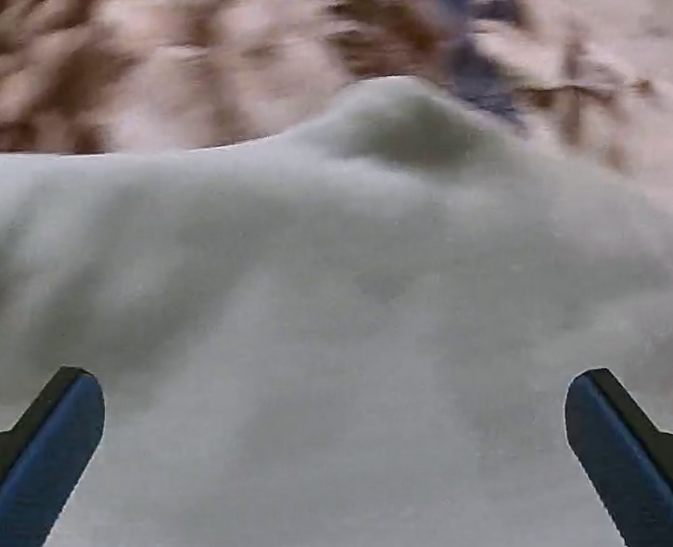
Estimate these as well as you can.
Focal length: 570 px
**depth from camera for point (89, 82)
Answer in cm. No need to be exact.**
22 centimetres from the camera.

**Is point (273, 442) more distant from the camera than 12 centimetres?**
yes

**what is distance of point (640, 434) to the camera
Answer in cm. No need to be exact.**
It's about 9 centimetres away.

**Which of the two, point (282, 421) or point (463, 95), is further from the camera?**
Point (463, 95), it's more distant.

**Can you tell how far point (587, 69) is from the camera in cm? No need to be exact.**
The camera is 31 centimetres from point (587, 69).

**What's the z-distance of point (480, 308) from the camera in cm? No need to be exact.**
24 centimetres or so.

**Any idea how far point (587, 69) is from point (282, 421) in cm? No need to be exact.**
It comes to 27 centimetres.

